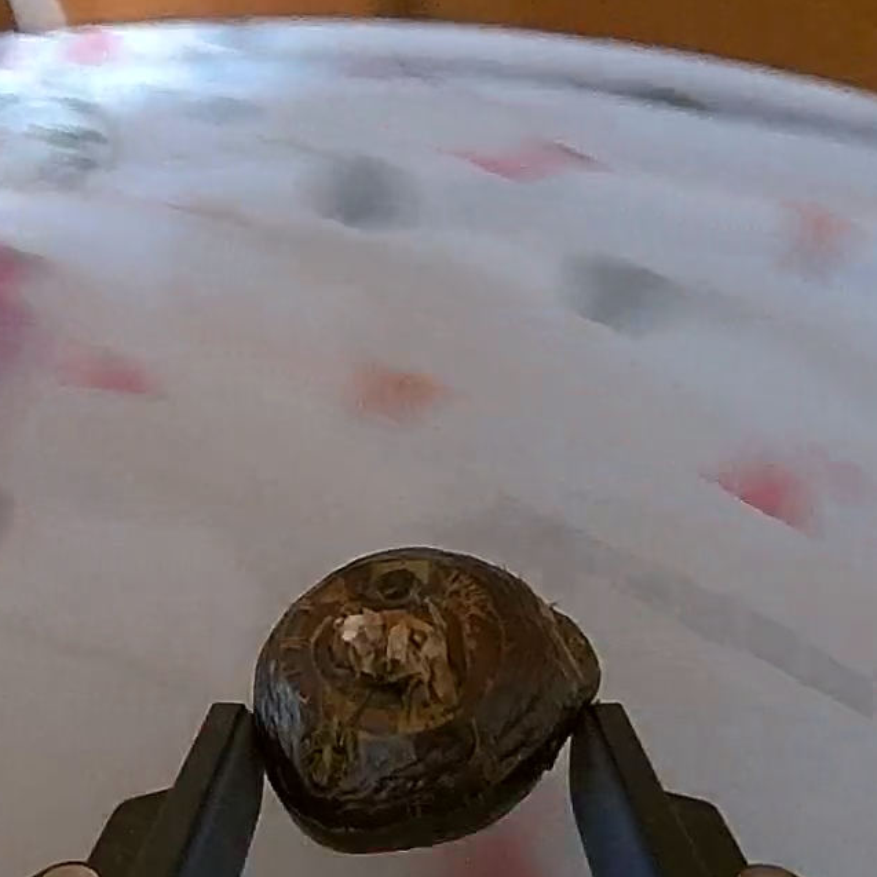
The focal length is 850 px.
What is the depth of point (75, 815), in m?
0.145
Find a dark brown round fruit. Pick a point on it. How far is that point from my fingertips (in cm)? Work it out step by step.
Where the fingertips would meet: at (421, 727), depth ≈ 12.9 cm
Dark brown round fruit: at (420, 682), depth ≈ 10.4 cm
Ahead = object depth - fingertip depth = 10.4 - 12.9 = -2.5 cm
Right of the fingertips ≈ 0.0 cm
Down from the fingertips ≈ -1.3 cm
Total distance = sqrt(ahead^2 + right^2 + down^2) = sqrt((-2.5)^2 + 0.0^2 + (-1.3)^2) = 2.8 cm
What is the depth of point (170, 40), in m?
0.389
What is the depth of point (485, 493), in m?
0.205
